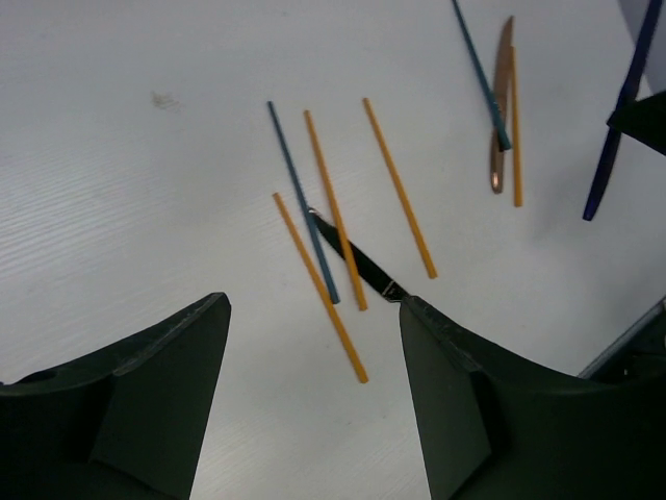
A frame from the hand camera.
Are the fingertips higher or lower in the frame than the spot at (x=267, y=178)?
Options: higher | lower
lower
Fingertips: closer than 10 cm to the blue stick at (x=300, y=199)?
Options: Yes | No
No
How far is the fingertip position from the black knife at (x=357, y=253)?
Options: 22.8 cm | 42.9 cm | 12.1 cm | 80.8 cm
22.8 cm
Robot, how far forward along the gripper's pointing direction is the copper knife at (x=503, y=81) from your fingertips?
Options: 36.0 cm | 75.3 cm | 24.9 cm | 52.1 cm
36.0 cm
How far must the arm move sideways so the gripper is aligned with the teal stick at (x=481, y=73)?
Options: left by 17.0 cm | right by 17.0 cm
right by 17.0 cm
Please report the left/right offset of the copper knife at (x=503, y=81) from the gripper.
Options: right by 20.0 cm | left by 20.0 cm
right by 20.0 cm
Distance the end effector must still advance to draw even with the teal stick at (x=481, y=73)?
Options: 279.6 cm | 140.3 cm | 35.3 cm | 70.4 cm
35.3 cm
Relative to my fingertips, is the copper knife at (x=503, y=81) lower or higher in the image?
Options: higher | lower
higher
